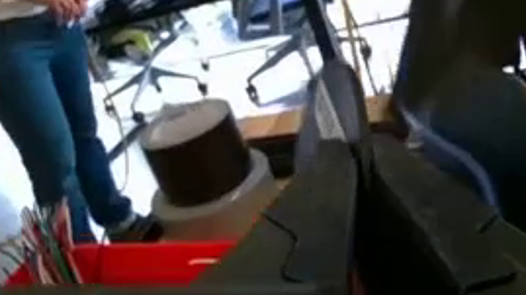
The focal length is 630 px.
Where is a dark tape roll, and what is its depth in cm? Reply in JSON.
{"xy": [194, 147], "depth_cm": 64.1}
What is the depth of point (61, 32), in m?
2.009
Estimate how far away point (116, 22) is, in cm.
237.1
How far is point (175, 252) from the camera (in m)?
0.509
